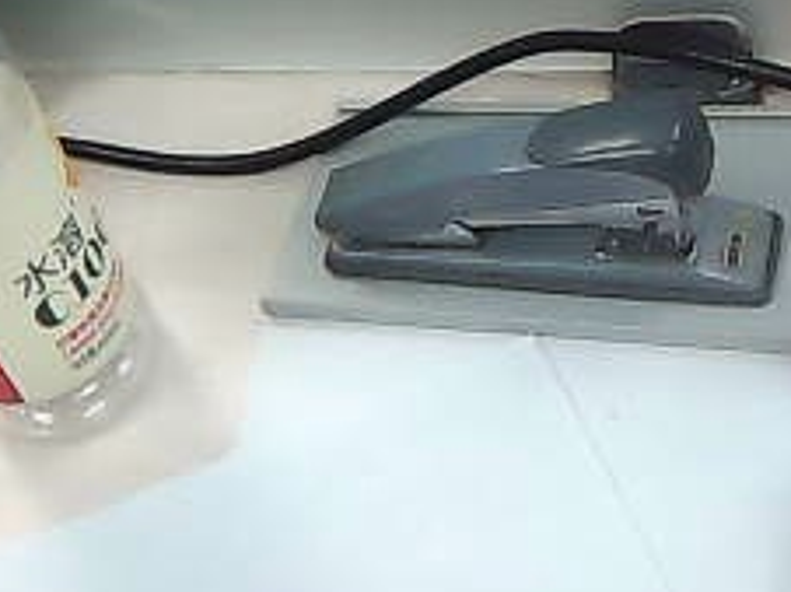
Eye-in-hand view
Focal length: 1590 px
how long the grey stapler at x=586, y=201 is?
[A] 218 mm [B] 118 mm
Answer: [B] 118 mm
